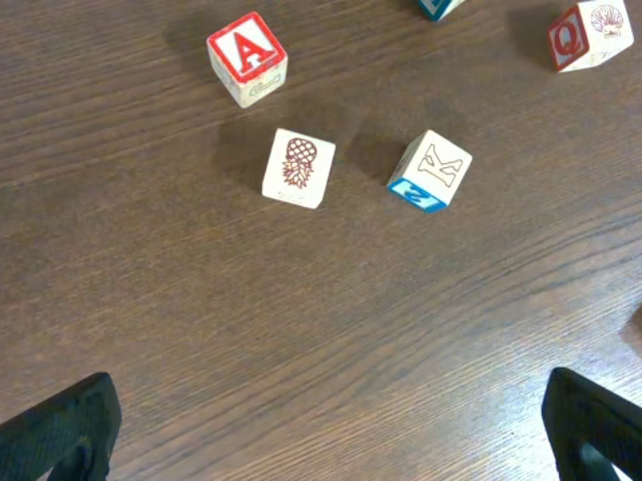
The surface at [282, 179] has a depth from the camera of 217 millimetres.
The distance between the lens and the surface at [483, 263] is 258 millimetres.
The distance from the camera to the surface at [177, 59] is 247 millimetres.
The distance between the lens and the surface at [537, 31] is 279 millimetres.
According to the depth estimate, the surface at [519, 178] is 267 millimetres from the camera.
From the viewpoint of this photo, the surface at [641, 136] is 282 millimetres away.
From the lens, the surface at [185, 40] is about 249 millimetres away.
